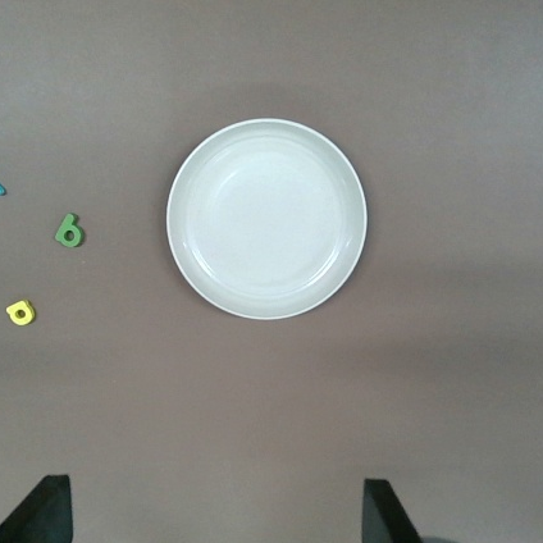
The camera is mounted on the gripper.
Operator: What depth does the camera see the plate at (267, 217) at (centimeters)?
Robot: 51.0
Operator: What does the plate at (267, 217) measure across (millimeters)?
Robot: 197
